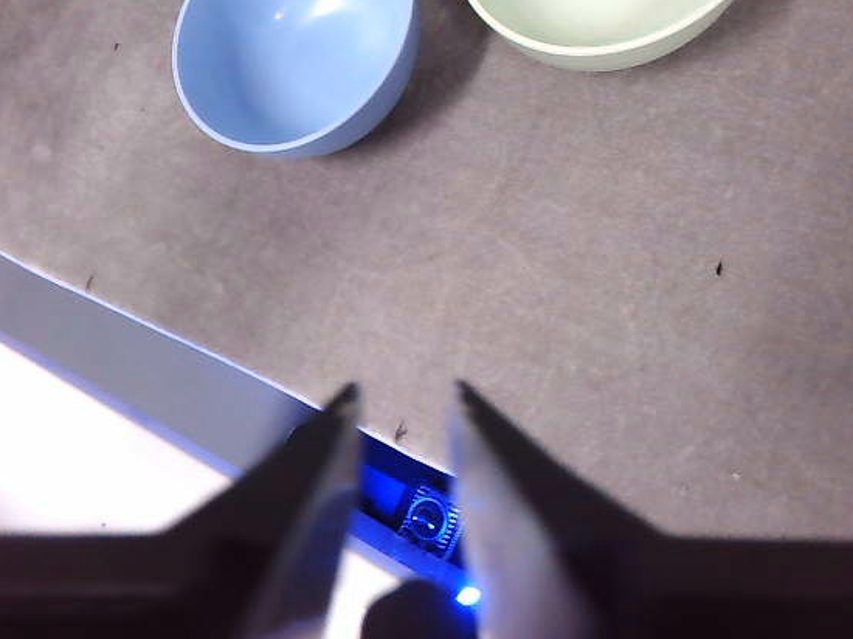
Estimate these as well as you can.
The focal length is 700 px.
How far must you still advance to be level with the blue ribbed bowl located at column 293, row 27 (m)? 0.316 metres
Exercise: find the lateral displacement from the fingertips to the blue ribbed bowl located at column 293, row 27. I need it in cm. Left by 6.5 centimetres
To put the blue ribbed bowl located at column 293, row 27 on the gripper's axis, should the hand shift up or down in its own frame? Up
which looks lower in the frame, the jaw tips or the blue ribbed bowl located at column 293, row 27 The jaw tips
